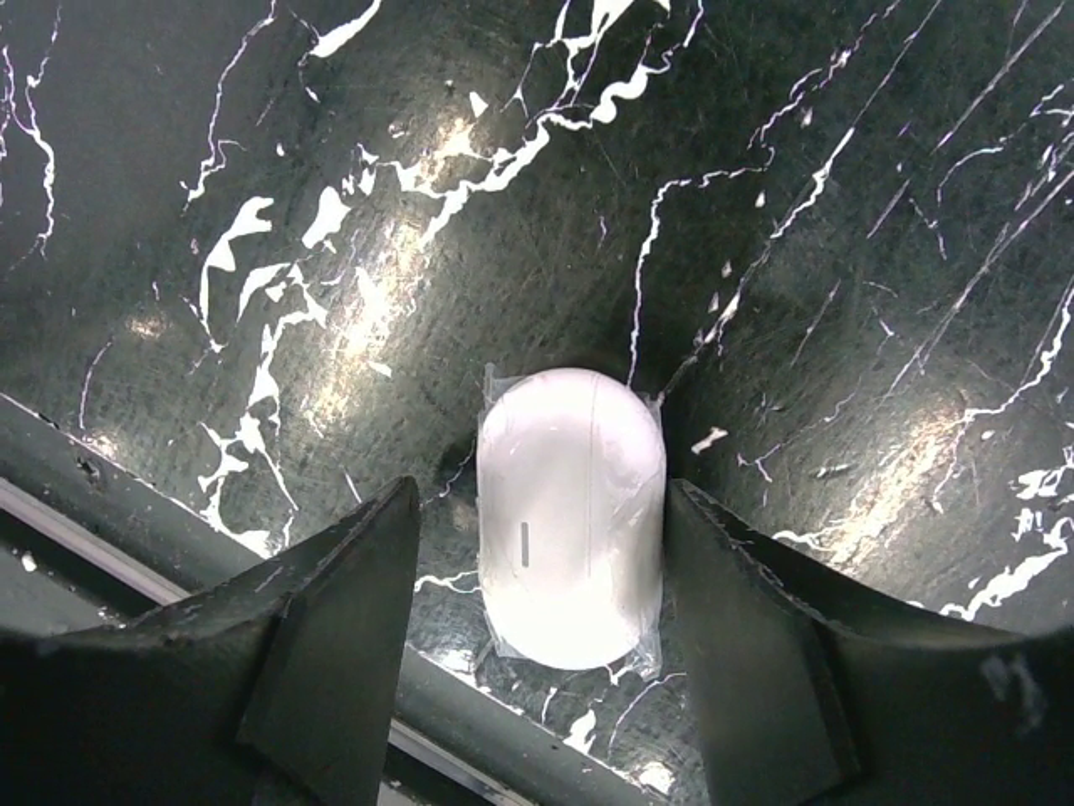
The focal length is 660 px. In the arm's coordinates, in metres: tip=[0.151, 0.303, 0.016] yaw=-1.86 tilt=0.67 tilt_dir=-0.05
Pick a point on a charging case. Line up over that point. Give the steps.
Charging case: pixel (569, 512)
Going straight down, the gripper lands at: (535, 495)
Gap right in the image ≈ 0.010 m
Gap up in the image ≈ 0.003 m
Image right, in the arm's axes = (cos(yaw), sin(yaw)) = (cos(-1.86), sin(-1.86)) = (-0.285, -0.958)
Image up, in the arm's axes = (-sin(yaw), cos(yaw)) = (0.958, -0.285)
Move = gap right × image right + gap up × image up = 0.010 × (-0.285, -0.958) + 0.003 × (0.958, -0.285) = (0.000, -0.010) m
Goal = tip + move = (0.151, 0.303) + (0.000, -0.010) = (0.151, 0.293) m
Distance to move = √(0.000² + (-0.010)²) = 0.010 m
Lined up before the move (within 0.02 m)? 0.010 < 0.02, so yes
